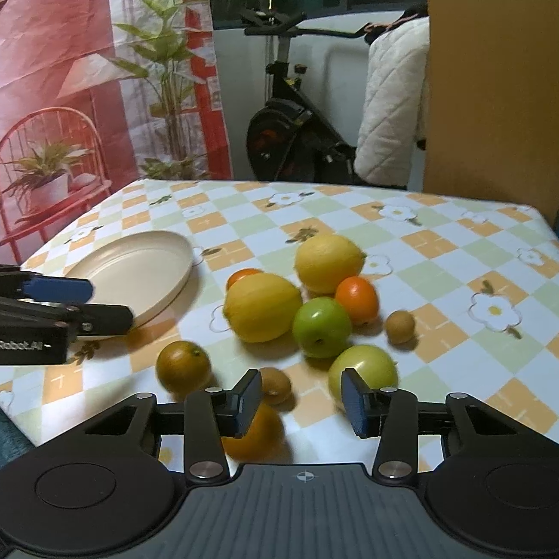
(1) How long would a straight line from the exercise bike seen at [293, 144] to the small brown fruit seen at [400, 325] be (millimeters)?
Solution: 1215 millimeters
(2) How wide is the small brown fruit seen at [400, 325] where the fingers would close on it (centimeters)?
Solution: 2.5 centimeters
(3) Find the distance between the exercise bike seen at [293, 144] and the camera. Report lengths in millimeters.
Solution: 1247 millimeters
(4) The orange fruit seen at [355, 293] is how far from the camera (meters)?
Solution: 0.265 meters
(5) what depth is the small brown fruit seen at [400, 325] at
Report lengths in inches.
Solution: 9.8 inches
